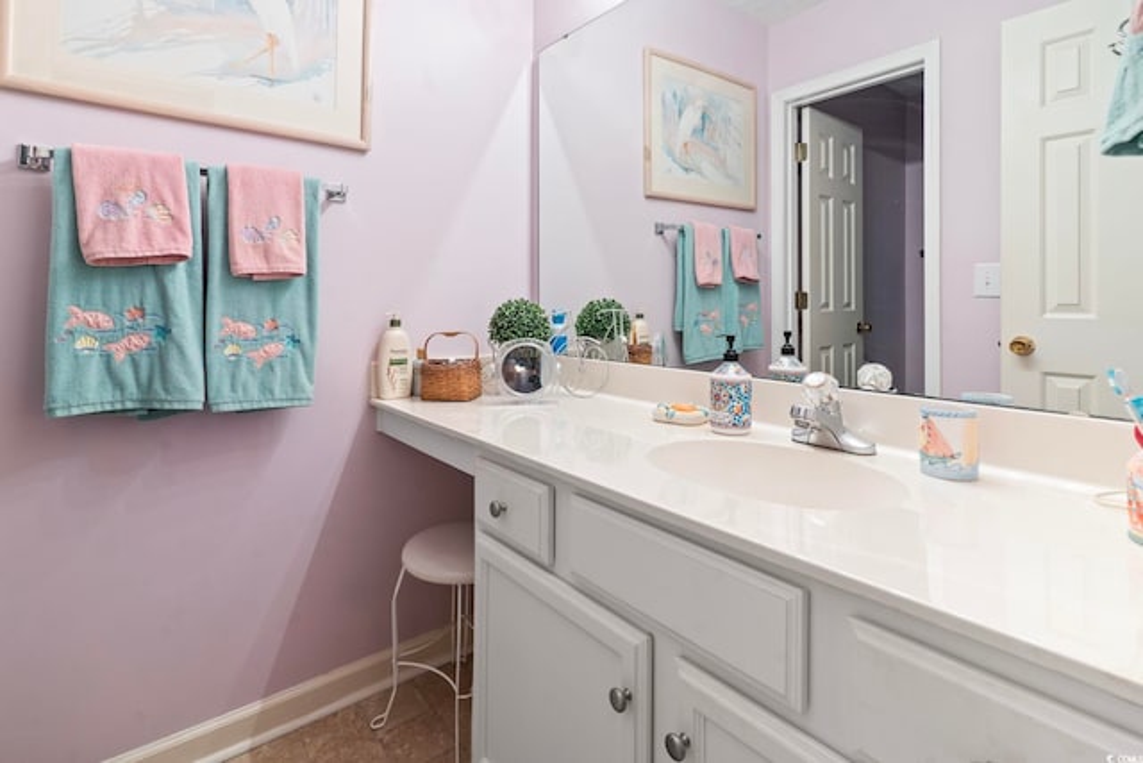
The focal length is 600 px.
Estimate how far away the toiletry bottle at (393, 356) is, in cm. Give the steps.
Edges: (397, 314), (392, 399)
True size ≈ 23.0 cm
Apparent size = √((397 - 392)² + (399 - 314)²) = 85 px
Depth = focal length × true size / apparent size = 600 × 23.0 / 85 = 162.4 cm
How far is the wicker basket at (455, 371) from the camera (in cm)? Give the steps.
Edges: (451, 330), (451, 402)
True size ≈ 18.9 cm
Apparent size = 402 - 330 = 72 px
Depth = focal length × true size / apparent size = 600 × 18.9 / 72 = 157.5 cm
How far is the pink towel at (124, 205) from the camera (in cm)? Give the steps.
Edges: (75, 205), (190, 205)
True size ≈ 22.9 cm
Apparent size = 190 - 75 = 115 px
Depth = focal length × true size / apparent size = 600 × 22.9 / 115 = 119.5 cm
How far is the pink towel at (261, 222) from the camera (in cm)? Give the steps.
Edges: (266, 167), (266, 280)
True size ≈ 25.7 cm
Apparent size = 280 - 167 = 113 px
Depth = focal length × true size / apparent size = 600 × 25.7 / 113 = 136.5 cm
